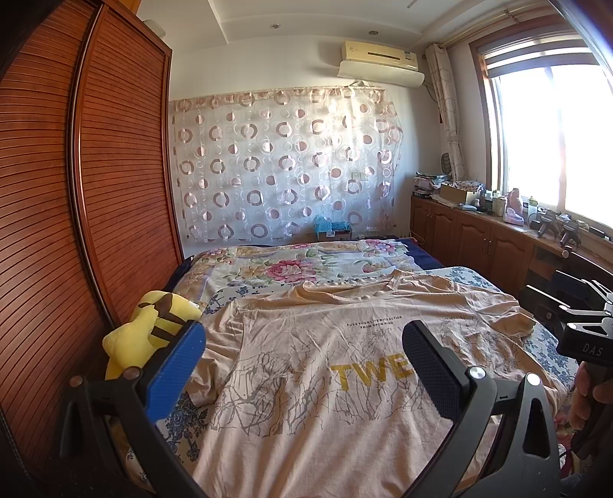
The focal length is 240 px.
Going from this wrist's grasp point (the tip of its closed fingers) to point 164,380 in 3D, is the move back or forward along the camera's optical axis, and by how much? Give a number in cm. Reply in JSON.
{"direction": "back", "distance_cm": 6.6}

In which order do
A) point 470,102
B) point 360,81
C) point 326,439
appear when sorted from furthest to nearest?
1. point 360,81
2. point 470,102
3. point 326,439

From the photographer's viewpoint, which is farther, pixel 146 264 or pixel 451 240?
pixel 451 240

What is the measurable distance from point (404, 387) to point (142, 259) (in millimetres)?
1065

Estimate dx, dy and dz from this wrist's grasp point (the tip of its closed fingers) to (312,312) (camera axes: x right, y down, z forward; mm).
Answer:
(15, 70, 295)

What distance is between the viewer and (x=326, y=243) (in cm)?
157.7

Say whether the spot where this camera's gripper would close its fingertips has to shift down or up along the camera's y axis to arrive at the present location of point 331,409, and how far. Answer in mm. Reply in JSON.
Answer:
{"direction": "down", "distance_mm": 149}

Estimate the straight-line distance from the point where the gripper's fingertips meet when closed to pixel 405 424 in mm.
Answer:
208

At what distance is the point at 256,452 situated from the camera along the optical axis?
7.06 inches

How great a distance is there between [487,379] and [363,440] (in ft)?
0.689

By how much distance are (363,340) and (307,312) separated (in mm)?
122

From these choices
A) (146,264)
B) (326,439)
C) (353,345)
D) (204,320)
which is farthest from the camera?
(146,264)

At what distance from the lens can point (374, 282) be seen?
1.699 ft

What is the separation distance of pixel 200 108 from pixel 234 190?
2.931 feet

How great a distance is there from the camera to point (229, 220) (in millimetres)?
2138

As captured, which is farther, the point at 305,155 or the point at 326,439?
the point at 305,155

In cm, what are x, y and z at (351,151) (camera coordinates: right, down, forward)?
(43.6, -96.9, 202.9)

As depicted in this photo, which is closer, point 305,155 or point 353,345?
point 353,345

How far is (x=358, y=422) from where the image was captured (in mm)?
215

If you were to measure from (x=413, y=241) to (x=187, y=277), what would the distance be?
4.888ft

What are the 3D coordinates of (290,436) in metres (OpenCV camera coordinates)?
(-0.016, 0.198, 0.201)

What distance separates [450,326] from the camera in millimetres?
345

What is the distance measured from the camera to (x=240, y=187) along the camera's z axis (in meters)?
2.045

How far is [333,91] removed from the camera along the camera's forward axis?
5.967ft

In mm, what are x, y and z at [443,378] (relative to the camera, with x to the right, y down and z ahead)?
(50, 45, 66)

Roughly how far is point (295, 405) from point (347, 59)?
7.771 feet

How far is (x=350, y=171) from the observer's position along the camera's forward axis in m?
2.100
